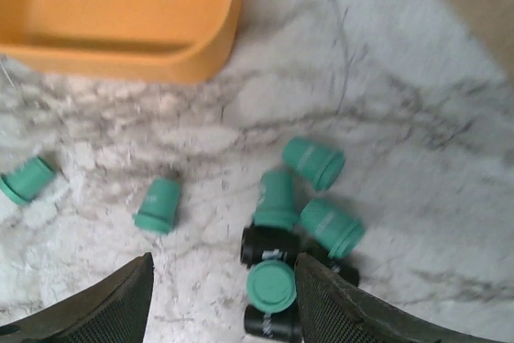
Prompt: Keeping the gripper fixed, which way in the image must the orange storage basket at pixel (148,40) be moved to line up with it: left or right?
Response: Right.

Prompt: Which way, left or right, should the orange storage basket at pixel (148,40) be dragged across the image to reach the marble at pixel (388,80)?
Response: Right.

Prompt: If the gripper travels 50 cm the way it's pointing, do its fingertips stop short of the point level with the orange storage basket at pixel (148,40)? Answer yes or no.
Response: No.

